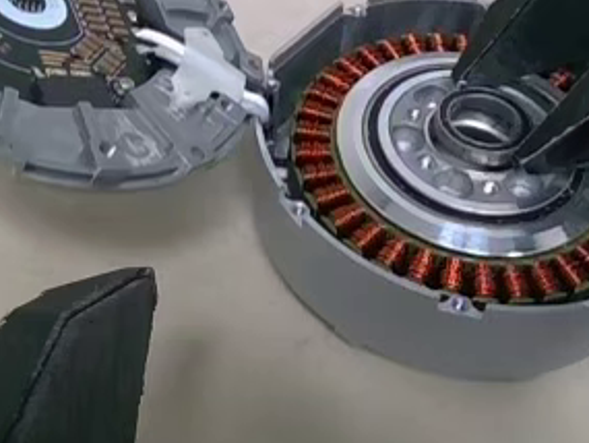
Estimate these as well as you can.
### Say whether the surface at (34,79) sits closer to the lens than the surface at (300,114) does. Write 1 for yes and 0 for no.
1

